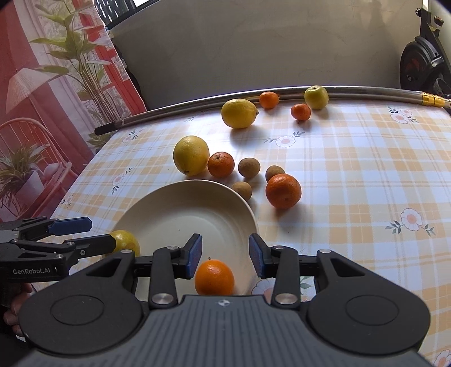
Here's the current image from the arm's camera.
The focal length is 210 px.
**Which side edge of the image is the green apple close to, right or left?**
right

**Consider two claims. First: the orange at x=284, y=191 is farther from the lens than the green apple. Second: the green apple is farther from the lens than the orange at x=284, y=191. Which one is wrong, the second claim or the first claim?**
the first claim

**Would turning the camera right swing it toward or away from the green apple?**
toward

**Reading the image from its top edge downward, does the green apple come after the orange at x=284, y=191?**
no

